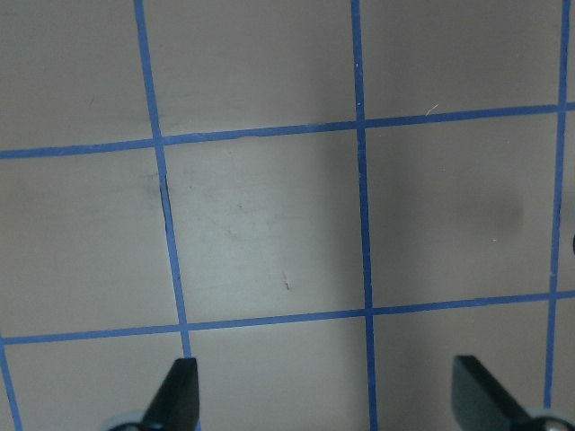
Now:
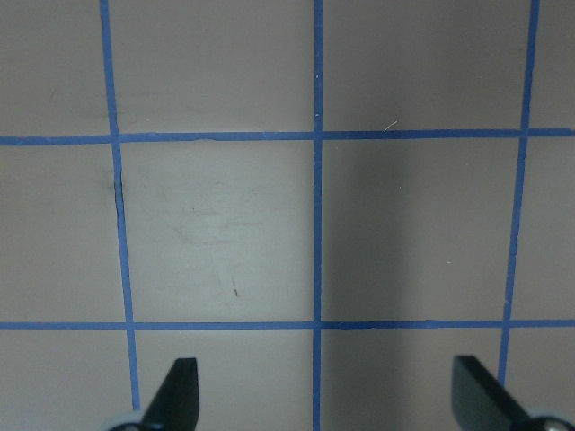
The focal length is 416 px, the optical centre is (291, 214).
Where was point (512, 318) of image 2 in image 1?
[558, 290]
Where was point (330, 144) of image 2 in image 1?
[373, 132]
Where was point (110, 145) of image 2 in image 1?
[153, 149]
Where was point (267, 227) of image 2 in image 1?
[314, 219]
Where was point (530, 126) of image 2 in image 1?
[568, 100]
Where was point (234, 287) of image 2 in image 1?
[285, 281]
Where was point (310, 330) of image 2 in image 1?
[362, 318]
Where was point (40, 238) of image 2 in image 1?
[88, 247]
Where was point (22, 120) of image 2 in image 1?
[62, 130]
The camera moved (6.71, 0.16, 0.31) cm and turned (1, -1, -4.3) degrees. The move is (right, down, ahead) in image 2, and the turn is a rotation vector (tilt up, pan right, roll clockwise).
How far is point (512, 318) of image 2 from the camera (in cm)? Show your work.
Same point in image 1: (558, 290)
Lens distortion: small
Without the rotation = (558, 290) rotated by (-1, 1, 4.3) degrees = (563, 319)
Shift in x = 563 - 512 = 51 px
Pixels from centre = 563 - 291 = 272 px
Depth = (focal length * move right - pixels from centre * move ahead) / shift = (416 * 6.71 - 272 * 0.31) / 51 = (2791.36 - 84.32) / 51 = 2707.04 / 51 = 53.1 cm
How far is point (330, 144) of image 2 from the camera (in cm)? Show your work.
Same point in image 1: (373, 132)
Lens distortion: small
Without the rotation = (373, 132) rotated by (-1, 1, 4.3) degrees = (386, 146)
Shift in x = 386 - 330 = 56 px
Pixels from centre = 386 - 291 = 95 px
Depth = (focal length * move right - pixels from centre * move ahead) / shift = (416 * 6.71 - 95 * 0.31) / 56 = (2791.36 - 29.45) / 56 = 2761.91 / 56 = 49.3 cm
